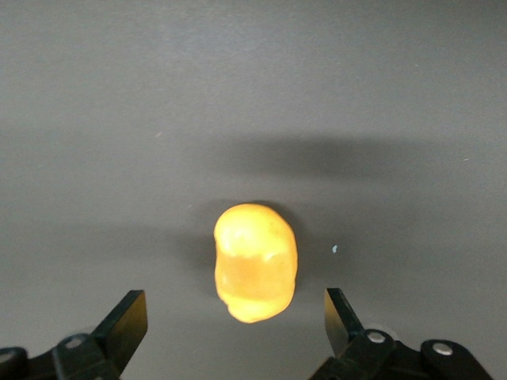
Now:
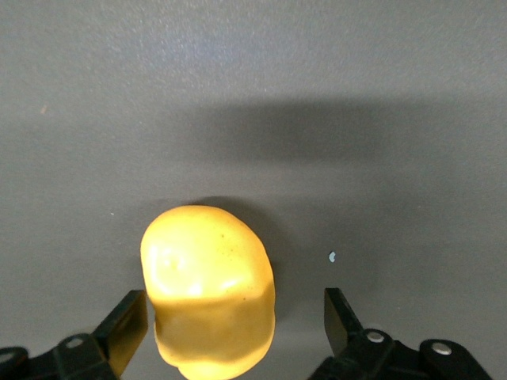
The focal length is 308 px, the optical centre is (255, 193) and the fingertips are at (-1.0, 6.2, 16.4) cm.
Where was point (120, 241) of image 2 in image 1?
[193, 225]
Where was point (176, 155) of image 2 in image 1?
[238, 171]
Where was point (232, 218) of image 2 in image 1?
[276, 214]
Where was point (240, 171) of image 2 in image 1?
[279, 184]
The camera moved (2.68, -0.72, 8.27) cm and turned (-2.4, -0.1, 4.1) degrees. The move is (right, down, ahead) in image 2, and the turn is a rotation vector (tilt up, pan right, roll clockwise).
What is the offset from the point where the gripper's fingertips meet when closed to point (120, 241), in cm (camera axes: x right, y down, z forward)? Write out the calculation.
Same point in image 1: (193, 225)
Lens distortion: small
Corrected for the turn = (193, 225) rotated by (2.4, 0.1, -4.1) degrees = (196, 216)
Disparity in x = 196 - 120 = 76 px
Pixels from centre = 196 - 255 = -59 px
Depth = (focal length * move right - pixels from centre * move ahead) / disparity = (308 * 2.68 - (-59) * 8.27) / 76 = (825.44 - (-487.93)) / 76 = 1313.37 / 76 = 17.3 cm
Right of the camera = (x - centre x) * depth / focal length = (120 - 255) * 17.3 / 308 = -7.6 cm
Down from the camera = (y - centre y) * depth / focal length = (241 - 193) * 17.3 / 308 = 2.7 cm
From the fingertips = (right, down, depth) - fingertips = (-7.6, 2.7, 17.3) - (-1.0, 6.2, 16.4) = (-6.6, -3.5, 0.9) cm
If I closed now, would that point be between the fingertips? no
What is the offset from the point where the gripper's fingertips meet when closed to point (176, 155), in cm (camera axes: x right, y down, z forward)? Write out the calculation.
Same point in image 1: (238, 171)
Lens distortion: small
Corrected for the turn = (238, 171) rotated by (2.4, 0.1, -4.1) degrees = (236, 159)
Disparity in x = 236 - 176 = 60 px
Pixels from centre = 236 - 255 = -19 px
Depth = (focal length * move right - pixels from centre * move ahead) / disparity = (308 * 2.68 - (-19) * 8.27) / 60 = (825.44 - (-157.13)) / 60 = 982.57 / 60 = 16.4 cm
Right of the camera = (x - centre x) * depth / focal length = (176 - 255) * 16.4 / 308 = -4.2 cm
Down from the camera = (y - centre y) * depth / focal length = (155 - 193) * 16.4 / 308 = -2.0 cm
From the fingertips = (right, down, depth) - fingertips = (-4.2, -2.0, 16.4) - (-1.0, 6.2, 16.4) = (-3.2, -8.2, 0.0) cm
If I closed now, would that point be between the fingertips? no
